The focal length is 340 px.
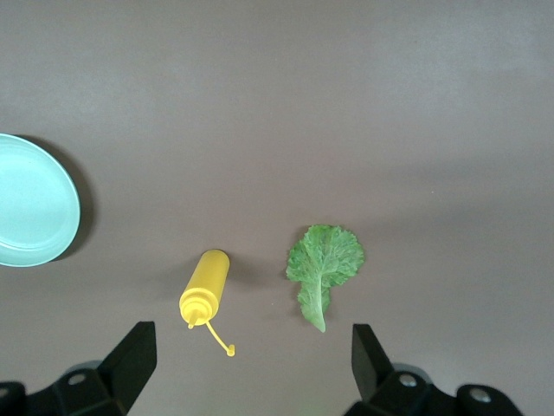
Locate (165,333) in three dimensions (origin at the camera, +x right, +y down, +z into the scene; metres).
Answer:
(-0.194, 0.211, 0.569)

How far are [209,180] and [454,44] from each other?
402 millimetres

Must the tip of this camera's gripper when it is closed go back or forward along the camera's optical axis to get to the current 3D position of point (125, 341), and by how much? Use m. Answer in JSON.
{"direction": "back", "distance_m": 0.034}

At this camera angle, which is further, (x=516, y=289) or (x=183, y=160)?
(x=516, y=289)

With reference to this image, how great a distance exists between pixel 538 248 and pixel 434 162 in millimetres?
242

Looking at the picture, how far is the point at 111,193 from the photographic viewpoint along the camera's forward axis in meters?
0.504

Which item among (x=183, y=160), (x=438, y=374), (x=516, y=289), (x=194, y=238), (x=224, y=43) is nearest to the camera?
(x=224, y=43)

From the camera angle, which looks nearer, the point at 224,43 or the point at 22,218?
the point at 224,43

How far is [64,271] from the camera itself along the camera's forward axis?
53.4cm

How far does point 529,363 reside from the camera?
0.610 metres

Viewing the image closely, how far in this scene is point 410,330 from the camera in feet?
1.917

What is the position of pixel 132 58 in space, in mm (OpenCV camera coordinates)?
(-201, -208, 457)

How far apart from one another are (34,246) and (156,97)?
299 millimetres

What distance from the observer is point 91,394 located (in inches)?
3.89

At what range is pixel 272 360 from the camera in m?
0.591

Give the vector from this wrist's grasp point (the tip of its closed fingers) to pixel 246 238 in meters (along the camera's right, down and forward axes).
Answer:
(-0.041, -0.013, 0.367)

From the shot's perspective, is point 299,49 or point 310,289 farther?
point 310,289

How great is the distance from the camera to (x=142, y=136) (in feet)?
1.590

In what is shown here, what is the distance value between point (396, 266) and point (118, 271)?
45.4 cm

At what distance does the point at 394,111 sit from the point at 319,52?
13.7 centimetres

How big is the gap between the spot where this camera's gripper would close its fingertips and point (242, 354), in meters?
0.468

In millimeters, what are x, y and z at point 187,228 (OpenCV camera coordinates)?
(-143, 29, 522)

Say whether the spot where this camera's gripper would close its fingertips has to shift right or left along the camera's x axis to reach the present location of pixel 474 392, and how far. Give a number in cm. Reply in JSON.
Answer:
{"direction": "right", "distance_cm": 6.8}

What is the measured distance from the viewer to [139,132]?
1.583 ft

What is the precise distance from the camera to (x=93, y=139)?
1.586 ft

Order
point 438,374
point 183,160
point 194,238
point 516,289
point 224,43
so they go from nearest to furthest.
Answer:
point 224,43
point 183,160
point 194,238
point 516,289
point 438,374

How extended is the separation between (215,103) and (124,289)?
1.095 feet
